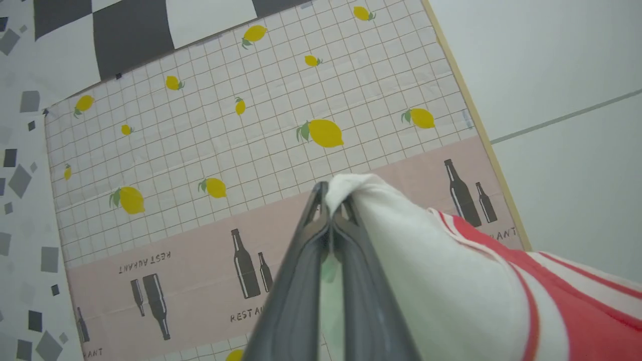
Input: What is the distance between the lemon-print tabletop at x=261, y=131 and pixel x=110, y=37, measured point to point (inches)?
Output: around 20.5in
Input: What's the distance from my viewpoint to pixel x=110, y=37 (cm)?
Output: around 67.6cm
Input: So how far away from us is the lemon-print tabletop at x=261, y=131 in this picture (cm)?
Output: around 66.9cm
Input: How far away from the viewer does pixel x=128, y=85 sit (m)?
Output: around 0.669m
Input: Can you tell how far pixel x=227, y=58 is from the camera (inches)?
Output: around 27.0in
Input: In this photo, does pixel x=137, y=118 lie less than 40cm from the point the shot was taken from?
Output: no
